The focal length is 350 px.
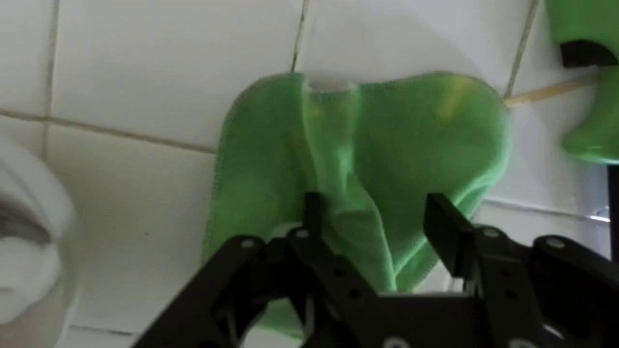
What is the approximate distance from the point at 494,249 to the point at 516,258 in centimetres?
1.1

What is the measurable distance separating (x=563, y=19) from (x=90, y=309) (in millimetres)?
282

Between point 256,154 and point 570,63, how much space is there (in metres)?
0.160

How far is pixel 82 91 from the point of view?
169mm

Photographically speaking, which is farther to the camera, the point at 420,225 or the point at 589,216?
the point at 589,216

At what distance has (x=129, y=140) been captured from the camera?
17.5 centimetres

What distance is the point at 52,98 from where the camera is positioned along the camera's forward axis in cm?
16.8

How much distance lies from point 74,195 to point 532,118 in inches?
9.44

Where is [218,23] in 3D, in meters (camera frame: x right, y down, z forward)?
(-0.043, -0.071, 0.167)

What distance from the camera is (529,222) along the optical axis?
0.201 meters

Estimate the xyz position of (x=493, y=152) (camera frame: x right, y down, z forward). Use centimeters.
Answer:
(8.8, -1.1, 17.2)

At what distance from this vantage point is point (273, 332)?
20.3 centimetres

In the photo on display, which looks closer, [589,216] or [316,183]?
[316,183]

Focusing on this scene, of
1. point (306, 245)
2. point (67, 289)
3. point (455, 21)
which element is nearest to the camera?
point (306, 245)

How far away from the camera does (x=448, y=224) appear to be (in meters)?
0.142

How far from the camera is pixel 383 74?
177 mm

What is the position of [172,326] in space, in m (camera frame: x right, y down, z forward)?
(-0.032, 0.035, 0.083)

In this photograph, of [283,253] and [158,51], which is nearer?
[283,253]

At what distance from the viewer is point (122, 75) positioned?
0.552 ft

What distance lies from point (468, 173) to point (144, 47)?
0.546ft

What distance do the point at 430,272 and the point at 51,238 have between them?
19.2 centimetres

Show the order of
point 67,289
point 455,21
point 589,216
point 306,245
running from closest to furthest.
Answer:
1. point 306,245
2. point 67,289
3. point 455,21
4. point 589,216

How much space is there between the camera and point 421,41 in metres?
0.175
